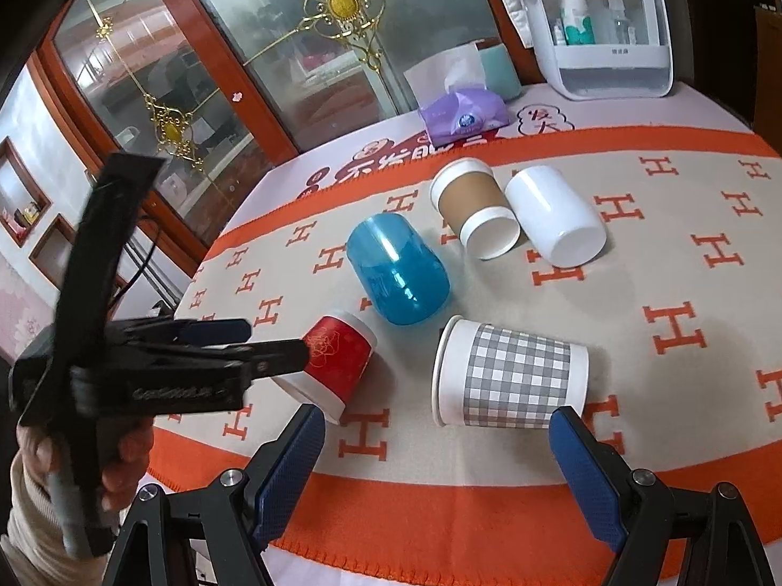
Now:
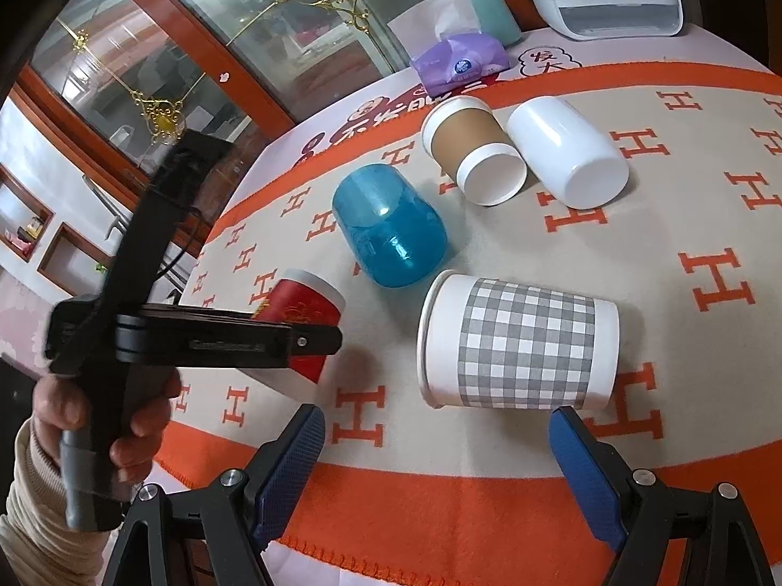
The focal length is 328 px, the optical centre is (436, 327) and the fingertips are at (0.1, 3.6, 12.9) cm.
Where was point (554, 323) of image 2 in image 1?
[539, 361]
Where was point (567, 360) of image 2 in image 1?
[548, 389]
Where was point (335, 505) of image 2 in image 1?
[339, 513]
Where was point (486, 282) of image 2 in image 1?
[487, 327]
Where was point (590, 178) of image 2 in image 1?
[574, 243]
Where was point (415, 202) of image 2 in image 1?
[422, 250]
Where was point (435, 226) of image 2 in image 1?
[440, 274]
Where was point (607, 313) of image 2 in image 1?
[580, 354]
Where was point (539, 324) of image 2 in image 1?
[528, 361]
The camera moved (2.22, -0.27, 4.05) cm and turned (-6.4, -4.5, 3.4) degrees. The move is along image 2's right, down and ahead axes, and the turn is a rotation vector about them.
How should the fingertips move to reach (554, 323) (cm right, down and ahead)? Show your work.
Same point in image 1: (539, 361)
Lens distortion: small
With the camera's turn undone = (539, 361) rotated by (6.4, 4.5, -3.4) degrees = (568, 318)
Shift in x = 568 - 554 = 14 px
Pixels from centre = 568 - 436 = 132 px
Depth = (focal length · move right - pixels from centre · move ahead) / shift = (328 · 2.22 - 132 · 4.05) / 14 = (728.16 - 534.6) / 14 = 193.56 / 14 = 13.8 cm
Right of the camera ≈ 5.2 cm
Down from the camera ≈ -0.2 cm
Offset = (right, down, depth) - fingertips = (5.2, -0.2, 13.8) - (0.1, 3.6, 12.9) = (5.1, -3.8, 0.9) cm
Between the fingers? no
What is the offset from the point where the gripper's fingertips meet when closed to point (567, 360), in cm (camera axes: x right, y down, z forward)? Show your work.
Same point in image 1: (548, 389)
Lens distortion: too large to triangulate
Depth ≈ 12.8 cm
Right of the camera ≈ 5.5 cm
Down from the camera ≈ 1.4 cm
Offset = (right, down, depth) - fingertips = (5.5, 1.4, 12.8) - (0.1, 3.6, 12.9) = (5.4, -2.2, -0.1) cm
Between the fingers? no
